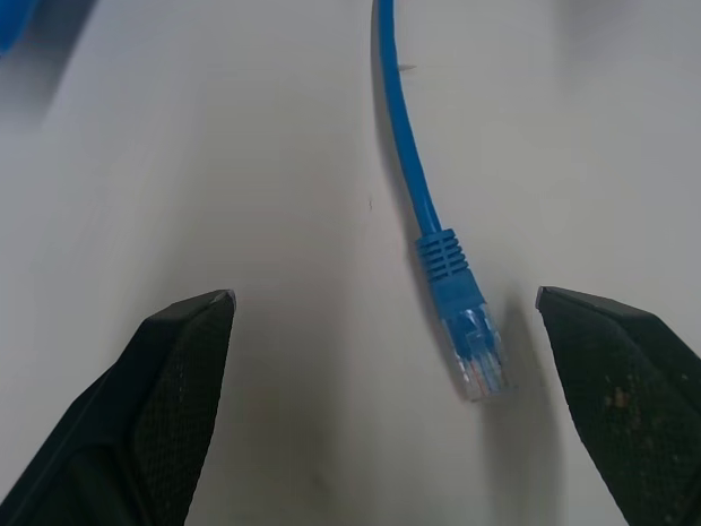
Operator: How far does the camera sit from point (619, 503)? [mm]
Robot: Roughly 72 millimetres.
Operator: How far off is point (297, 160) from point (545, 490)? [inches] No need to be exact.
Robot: Approximately 4 inches.
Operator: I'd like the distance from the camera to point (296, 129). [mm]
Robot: 128 millimetres from the camera.
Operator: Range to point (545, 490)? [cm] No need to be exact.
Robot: Somewhere near 10 centimetres.
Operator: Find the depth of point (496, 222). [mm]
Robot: Depth: 121 millimetres.
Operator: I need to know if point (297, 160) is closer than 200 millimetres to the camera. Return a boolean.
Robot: True
